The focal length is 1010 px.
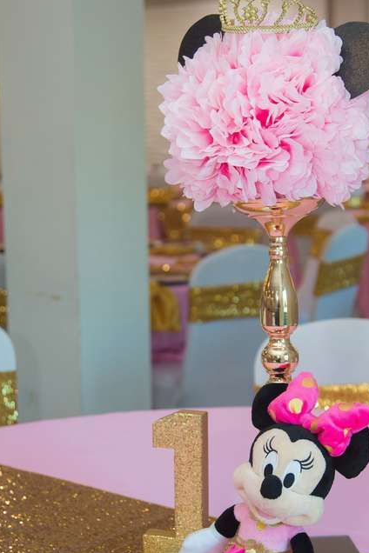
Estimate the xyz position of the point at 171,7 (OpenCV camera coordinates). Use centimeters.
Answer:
(-18, -363, 1361)

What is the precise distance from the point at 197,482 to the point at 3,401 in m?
1.13

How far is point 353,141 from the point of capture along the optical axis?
109cm

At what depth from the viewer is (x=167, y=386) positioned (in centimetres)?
339

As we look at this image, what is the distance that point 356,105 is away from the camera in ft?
3.56

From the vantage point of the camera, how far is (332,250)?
3783 mm

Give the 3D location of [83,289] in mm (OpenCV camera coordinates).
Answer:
(-296, 37, 2984)

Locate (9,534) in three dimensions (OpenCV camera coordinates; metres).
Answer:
(-0.24, 0.35, 1.36)

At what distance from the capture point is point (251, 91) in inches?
40.5

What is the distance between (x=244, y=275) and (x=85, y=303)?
610mm

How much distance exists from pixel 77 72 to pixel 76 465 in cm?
151

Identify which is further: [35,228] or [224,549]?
[35,228]

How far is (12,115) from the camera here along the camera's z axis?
3.04m

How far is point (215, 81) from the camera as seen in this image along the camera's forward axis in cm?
105

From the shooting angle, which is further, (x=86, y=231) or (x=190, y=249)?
(x=190, y=249)

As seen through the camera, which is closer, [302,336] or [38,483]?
[38,483]

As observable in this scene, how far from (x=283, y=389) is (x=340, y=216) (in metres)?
4.18

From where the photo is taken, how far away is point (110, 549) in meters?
1.30

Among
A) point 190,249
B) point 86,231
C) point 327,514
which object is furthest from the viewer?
point 190,249

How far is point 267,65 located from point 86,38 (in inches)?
76.8

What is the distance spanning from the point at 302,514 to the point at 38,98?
2.17 meters

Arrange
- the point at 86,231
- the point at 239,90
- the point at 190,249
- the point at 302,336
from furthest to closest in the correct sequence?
1. the point at 190,249
2. the point at 86,231
3. the point at 302,336
4. the point at 239,90

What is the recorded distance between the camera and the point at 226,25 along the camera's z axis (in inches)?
43.2
